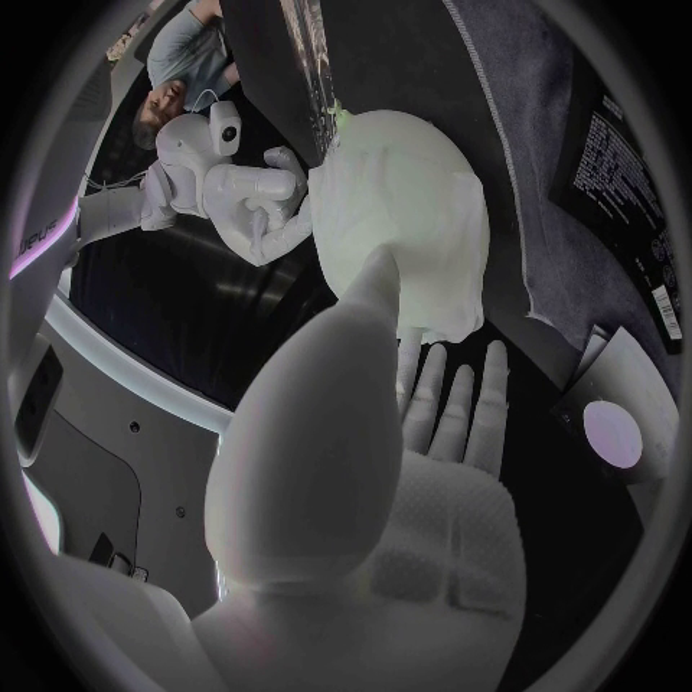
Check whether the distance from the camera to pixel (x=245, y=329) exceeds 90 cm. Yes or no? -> Yes
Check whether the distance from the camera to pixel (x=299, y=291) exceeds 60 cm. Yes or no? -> Yes
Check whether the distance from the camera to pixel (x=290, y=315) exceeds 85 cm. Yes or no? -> Yes
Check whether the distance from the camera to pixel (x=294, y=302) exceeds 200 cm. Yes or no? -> No
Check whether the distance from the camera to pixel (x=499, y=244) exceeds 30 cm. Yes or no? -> No
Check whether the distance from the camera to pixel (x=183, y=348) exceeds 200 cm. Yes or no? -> No
